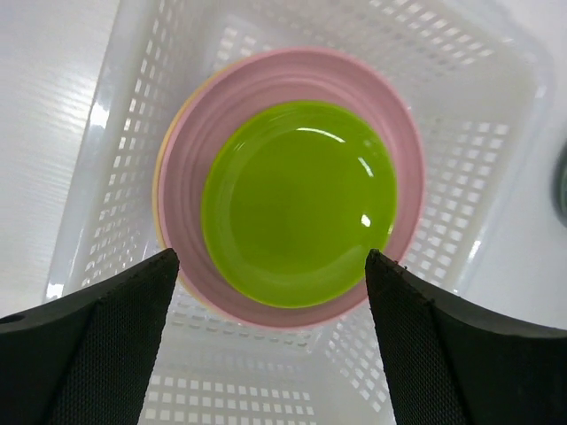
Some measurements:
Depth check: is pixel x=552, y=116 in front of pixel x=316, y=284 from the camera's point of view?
no
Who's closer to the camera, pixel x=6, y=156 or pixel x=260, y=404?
pixel x=6, y=156
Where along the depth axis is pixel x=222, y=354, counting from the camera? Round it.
about 32 cm
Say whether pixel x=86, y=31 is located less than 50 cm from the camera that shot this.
yes
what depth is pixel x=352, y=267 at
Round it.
about 27 cm
